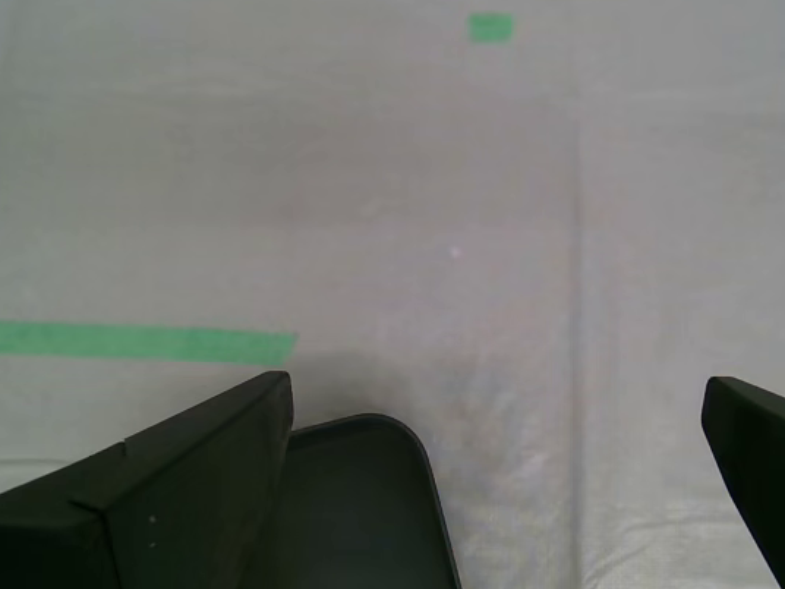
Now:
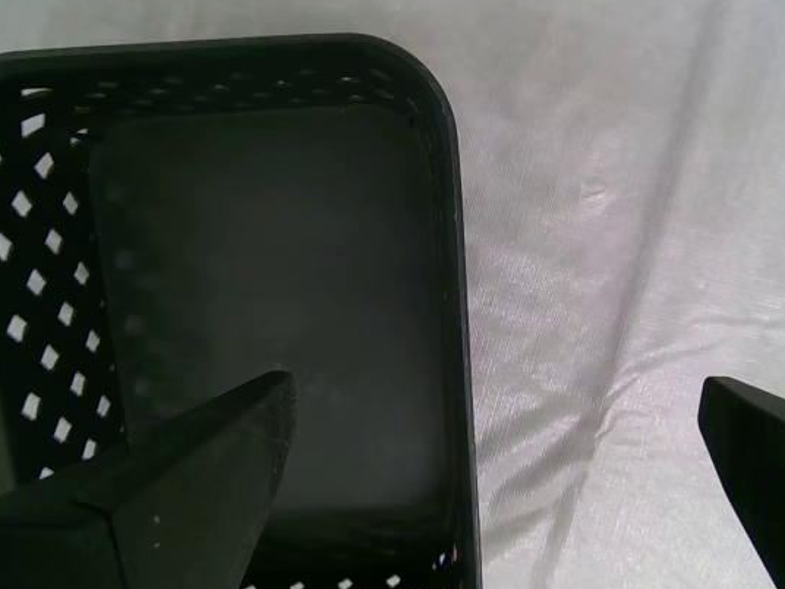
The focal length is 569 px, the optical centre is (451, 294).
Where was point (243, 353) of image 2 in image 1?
out of view
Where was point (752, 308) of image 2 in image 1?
[663, 512]
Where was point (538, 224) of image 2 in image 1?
[500, 485]
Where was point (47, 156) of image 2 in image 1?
hidden
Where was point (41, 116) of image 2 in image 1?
hidden
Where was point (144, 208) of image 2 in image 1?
hidden
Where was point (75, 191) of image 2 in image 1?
hidden
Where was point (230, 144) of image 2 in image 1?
[292, 473]
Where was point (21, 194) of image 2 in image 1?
hidden
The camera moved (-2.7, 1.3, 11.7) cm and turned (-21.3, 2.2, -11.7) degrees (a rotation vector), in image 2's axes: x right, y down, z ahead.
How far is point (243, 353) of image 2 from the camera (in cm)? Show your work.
Same point in image 1: out of view, so can't triangulate
Depth by eye ≈ 21.3 cm
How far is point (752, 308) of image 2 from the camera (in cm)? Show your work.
Same point in image 1: (663, 512)
Lens distortion: small
Without the rotation = (663, 512) rotated by (21.3, -2.2, 11.7) degrees = (600, 323)
Shift in x = 600 - 752 = -152 px
Pixels from centre = 600 - 451 = 149 px
Depth = (focal length * move right - pixels from centre * move ahead) / shift = (569 * (-2.7) - 149 * 11.7) / (-152) = (-1536.3 - 1743.3) / (-152) = -3279.6 / (-152) = 21.6 cm
